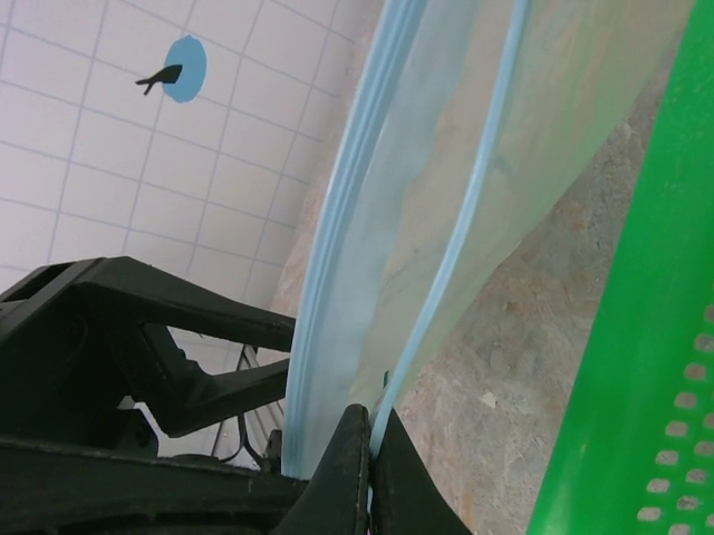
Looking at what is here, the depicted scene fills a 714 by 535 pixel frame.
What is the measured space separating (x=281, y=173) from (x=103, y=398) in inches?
21.64

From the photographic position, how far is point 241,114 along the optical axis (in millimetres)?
610

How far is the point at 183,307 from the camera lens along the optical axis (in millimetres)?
128

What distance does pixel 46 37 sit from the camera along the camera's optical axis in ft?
1.639

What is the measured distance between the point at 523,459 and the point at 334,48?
0.610m

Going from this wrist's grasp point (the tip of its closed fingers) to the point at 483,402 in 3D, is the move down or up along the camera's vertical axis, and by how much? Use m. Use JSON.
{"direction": "down", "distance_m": 0.045}

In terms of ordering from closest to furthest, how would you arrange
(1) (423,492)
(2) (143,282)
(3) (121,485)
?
(1) (423,492), (3) (121,485), (2) (143,282)

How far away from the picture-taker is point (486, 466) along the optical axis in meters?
0.245

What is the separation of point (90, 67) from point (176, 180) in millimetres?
161

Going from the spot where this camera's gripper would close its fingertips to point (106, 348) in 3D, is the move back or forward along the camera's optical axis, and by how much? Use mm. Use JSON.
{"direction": "forward", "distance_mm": 44}

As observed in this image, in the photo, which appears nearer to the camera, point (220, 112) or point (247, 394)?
point (247, 394)

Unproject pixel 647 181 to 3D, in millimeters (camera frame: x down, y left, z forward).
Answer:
(-21, -70, 105)

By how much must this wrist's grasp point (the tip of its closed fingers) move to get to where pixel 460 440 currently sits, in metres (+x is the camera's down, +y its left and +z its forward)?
(0.071, -0.059, 0.172)

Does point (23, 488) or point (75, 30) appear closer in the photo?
point (23, 488)

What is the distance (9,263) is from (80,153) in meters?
0.163

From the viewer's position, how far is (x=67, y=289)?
4.98 inches

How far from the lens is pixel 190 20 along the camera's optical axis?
1.826ft

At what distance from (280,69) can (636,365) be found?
62.5 centimetres

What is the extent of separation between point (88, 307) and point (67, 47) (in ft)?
1.759

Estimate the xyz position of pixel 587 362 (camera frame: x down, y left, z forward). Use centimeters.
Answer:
(2.4, -5.7, 11.0)

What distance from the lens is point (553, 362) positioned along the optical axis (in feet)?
0.738

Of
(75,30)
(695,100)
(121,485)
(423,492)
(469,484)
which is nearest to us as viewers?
(423,492)

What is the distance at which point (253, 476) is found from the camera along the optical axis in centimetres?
8.5

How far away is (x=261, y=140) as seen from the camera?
631 millimetres

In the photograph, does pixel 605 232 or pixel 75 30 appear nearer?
pixel 605 232

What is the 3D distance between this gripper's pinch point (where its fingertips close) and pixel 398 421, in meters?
0.015

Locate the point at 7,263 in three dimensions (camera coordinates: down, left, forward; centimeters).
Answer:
(-0.6, 43.8, 53.4)
